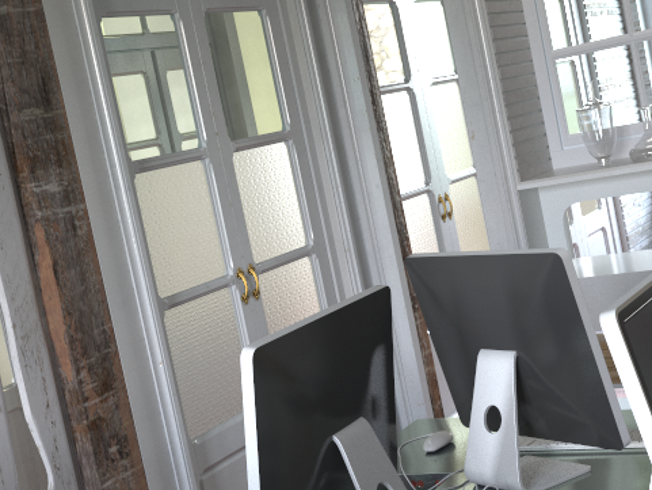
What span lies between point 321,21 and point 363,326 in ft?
7.81

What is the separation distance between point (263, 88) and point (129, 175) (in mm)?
920

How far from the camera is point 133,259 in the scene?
131 inches

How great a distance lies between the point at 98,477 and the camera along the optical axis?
10.3ft

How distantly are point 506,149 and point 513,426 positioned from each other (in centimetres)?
185

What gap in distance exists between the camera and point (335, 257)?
14.3 ft

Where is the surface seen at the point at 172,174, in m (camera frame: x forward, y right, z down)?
(3.64, -0.47, -0.21)

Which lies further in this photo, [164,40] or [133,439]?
[164,40]

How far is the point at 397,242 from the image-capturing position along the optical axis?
443 cm

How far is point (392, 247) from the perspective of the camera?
4403 mm

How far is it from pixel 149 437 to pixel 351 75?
165 cm

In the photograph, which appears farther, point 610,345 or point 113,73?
point 113,73

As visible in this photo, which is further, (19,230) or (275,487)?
(19,230)

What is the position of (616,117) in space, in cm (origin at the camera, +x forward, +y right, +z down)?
(427, 103, -45)

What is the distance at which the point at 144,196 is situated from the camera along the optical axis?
3.52 meters

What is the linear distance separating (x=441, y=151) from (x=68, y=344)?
2.51 m

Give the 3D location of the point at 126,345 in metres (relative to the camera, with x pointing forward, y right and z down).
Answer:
(3.29, -0.55, 0.27)

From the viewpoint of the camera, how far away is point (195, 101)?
3.77 metres

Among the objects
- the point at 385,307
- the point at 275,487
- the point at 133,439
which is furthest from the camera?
the point at 133,439

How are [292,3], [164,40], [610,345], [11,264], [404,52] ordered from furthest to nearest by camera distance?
[404,52] > [292,3] > [164,40] > [11,264] > [610,345]

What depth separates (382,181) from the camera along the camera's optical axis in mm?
4391

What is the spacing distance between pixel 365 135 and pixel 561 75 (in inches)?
29.1

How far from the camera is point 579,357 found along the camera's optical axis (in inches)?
91.4
